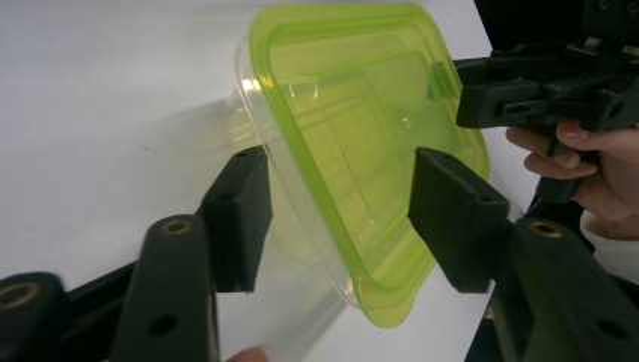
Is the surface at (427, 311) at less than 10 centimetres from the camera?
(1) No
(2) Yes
1
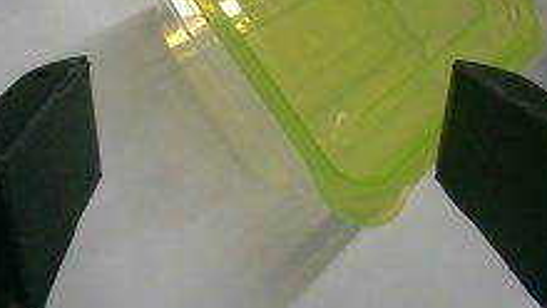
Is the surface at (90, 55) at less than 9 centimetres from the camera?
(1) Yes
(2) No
2
